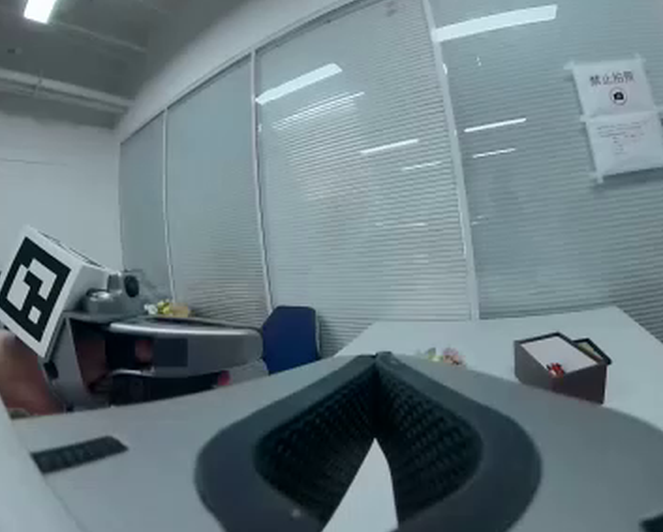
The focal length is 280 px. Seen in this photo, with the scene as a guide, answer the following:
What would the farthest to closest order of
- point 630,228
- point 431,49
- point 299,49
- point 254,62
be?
point 254,62 → point 299,49 → point 431,49 → point 630,228

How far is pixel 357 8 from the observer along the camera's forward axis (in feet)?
3.71

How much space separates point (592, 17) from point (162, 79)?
3.19 m

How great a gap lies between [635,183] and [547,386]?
906mm

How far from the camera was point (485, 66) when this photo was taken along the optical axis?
0.88 meters

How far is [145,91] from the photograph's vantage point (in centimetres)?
236.3

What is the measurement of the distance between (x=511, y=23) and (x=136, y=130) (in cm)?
330.3

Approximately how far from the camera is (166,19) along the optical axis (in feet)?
7.00

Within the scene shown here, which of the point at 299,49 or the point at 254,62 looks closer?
the point at 299,49

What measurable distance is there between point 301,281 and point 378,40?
4.261 feet

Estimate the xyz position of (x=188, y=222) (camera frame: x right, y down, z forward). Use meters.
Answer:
(-1.086, -0.300, 2.069)

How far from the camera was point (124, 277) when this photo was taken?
0.22m

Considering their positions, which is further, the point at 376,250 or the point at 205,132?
the point at 205,132

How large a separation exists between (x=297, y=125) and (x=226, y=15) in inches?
51.98

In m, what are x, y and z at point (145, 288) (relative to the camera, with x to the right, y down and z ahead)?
(-1.821, 0.261, 2.630)

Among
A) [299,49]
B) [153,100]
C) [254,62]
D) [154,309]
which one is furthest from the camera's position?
[153,100]

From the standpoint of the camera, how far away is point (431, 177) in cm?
108.9

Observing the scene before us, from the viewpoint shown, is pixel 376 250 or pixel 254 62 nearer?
pixel 376 250

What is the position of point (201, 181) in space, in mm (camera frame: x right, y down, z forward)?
(-942, -578, 1927)

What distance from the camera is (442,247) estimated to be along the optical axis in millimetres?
1112

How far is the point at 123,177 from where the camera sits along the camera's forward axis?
108.55 inches

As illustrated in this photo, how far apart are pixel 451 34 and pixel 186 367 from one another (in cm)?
143.9

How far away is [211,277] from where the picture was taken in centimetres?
198.5
